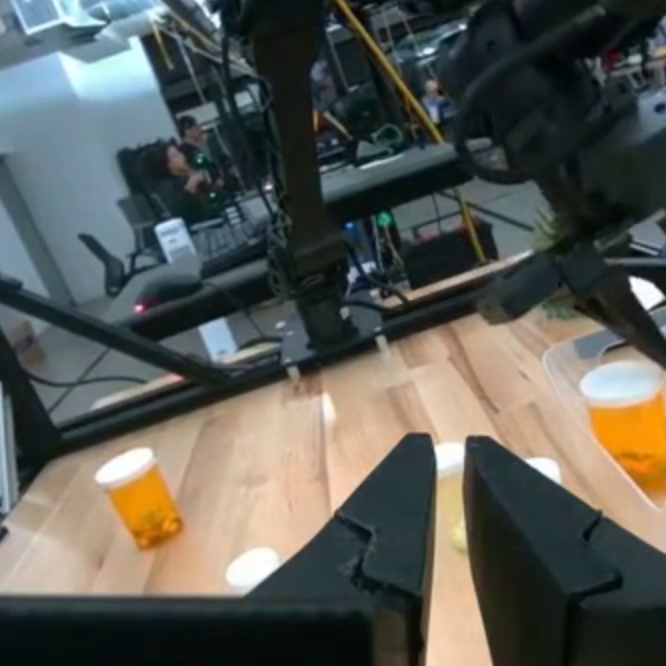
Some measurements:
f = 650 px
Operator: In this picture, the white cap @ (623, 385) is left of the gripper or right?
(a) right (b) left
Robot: a
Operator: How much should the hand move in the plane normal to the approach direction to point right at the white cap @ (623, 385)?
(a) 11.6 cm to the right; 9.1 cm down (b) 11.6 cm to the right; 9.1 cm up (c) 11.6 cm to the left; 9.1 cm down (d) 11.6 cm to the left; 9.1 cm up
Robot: a
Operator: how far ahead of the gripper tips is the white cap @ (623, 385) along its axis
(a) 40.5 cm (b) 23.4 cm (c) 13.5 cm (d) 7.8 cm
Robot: b
